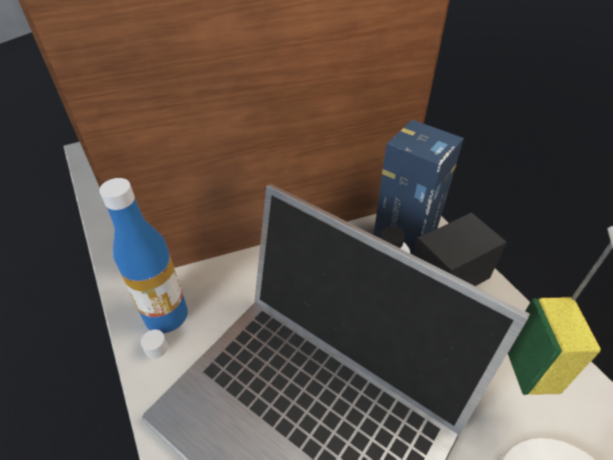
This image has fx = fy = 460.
<question>What distance is there between the cap at pixel (154, 344) and pixel (81, 172)? No need to be exact. Reply in plain English.</question>
<answer>From the cap at pixel (154, 344) to pixel (81, 172) it is 0.44 meters.</answer>
<question>What distance is there between the laptop at pixel (338, 353) and the sponge at pixel (552, 347)? No need to be exact. Reply in plain English.</question>
<answer>From the laptop at pixel (338, 353) to the sponge at pixel (552, 347) it is 0.25 meters.</answer>
<question>What distance is there between pixel (252, 396) and the box at pixel (416, 180)? No need to be exact. Reply in plain English.</question>
<answer>From pixel (252, 396) to the box at pixel (416, 180) it is 0.33 meters.</answer>
<question>What distance is there between pixel (388, 236) and pixel (283, 316)? No need to be exact. Reply in plain English.</question>
<answer>From pixel (388, 236) to pixel (283, 316) it is 0.18 meters.</answer>
